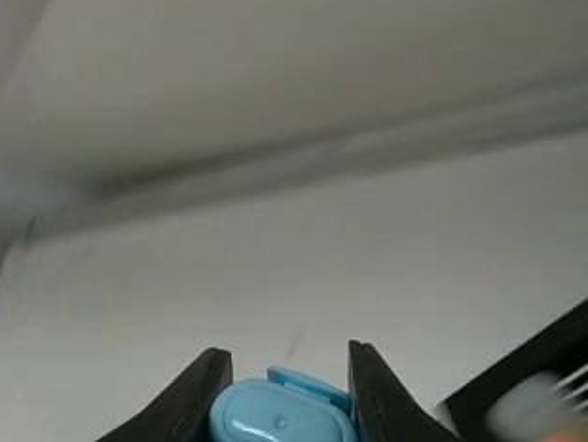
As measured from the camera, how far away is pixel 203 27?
463 mm

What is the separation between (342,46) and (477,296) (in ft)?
0.561

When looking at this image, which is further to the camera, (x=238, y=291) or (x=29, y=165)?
(x=29, y=165)

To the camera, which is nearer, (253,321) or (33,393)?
(253,321)

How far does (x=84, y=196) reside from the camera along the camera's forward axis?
0.856 m

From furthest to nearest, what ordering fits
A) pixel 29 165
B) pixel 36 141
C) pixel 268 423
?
pixel 29 165 > pixel 36 141 > pixel 268 423

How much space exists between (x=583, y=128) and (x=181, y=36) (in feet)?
0.809

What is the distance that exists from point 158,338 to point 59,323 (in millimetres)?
185

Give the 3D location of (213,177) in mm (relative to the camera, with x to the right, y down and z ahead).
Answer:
(-70, -37, 660)

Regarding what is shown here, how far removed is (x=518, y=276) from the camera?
1.313ft

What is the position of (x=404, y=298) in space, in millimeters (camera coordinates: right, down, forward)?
(67, 47, 451)

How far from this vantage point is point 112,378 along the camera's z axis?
2.144 ft

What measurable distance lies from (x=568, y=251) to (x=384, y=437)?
1.047 ft

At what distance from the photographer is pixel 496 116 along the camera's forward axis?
1.511ft

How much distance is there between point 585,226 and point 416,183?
124 mm

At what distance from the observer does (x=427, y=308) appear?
0.436 metres

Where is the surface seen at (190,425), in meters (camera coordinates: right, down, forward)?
(-0.014, 0.028, 0.101)

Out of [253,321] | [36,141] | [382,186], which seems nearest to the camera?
[382,186]

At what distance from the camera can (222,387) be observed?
0.394 ft

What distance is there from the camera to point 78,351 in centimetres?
71.2

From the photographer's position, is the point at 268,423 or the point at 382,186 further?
the point at 382,186

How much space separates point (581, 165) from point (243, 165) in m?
0.308

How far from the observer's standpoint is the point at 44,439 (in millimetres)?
700
